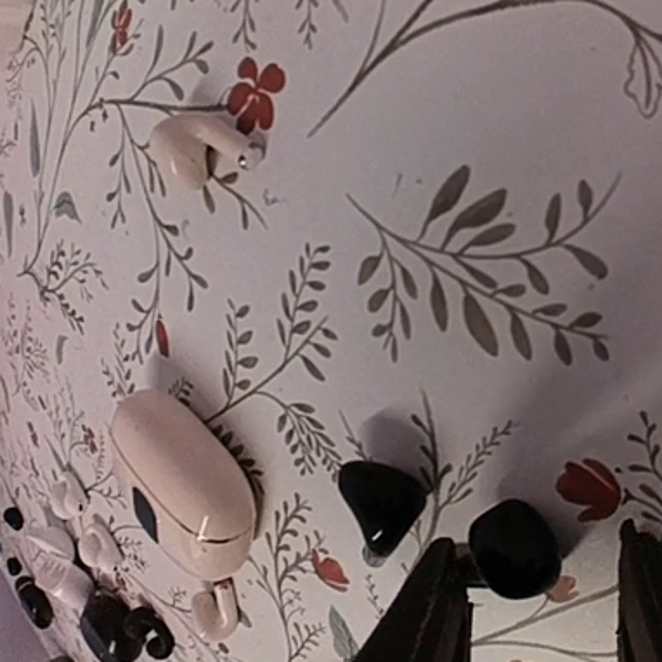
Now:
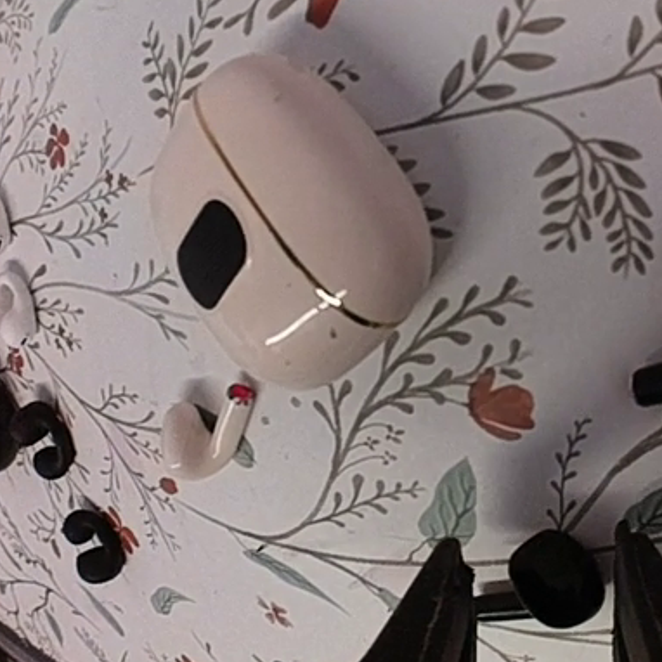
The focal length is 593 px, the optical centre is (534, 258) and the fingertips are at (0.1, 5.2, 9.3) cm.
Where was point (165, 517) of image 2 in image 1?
out of view
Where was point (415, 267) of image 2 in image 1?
[241, 501]
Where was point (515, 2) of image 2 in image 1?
[229, 325]
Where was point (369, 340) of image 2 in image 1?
[228, 549]
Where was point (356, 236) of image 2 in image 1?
[193, 498]
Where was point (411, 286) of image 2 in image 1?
[244, 511]
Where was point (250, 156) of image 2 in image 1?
[138, 462]
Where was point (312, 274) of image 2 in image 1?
[183, 524]
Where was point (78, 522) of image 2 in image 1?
out of view
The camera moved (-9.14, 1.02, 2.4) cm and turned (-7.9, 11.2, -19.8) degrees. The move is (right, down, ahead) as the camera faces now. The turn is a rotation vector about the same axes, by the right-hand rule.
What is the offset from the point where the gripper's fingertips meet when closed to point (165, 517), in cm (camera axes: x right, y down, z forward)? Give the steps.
Same point in image 1: out of view, so can't triangulate
Depth ≈ 13.6 cm
Right of the camera ≈ -10.6 cm
Down from the camera ≈ 7.5 cm
From the fingertips = (right, down, depth) - fingertips = (-10.6, 7.5, 13.6) - (0.1, 5.2, 9.3) = (-10.7, 2.3, 4.3) cm
Would the fingertips close on that exact spot? no
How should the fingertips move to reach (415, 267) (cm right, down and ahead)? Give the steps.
Same point in image 1: (241, 501)
Lens distortion: too large to triangulate
Depth ≈ 8.4 cm
Right of the camera = (x - centre x) * depth / focal length = (415 - 534) * 8.4 / 593 = -1.7 cm
Down from the camera = (y - centre y) * depth / focal length = (267 - 258) * 8.4 / 593 = 0.1 cm
From the fingertips = (right, down, depth) - fingertips = (-1.7, 0.1, 8.4) - (0.1, 5.2, 9.3) = (-1.8, -5.1, -0.9) cm
Would the fingertips close on that exact spot? no
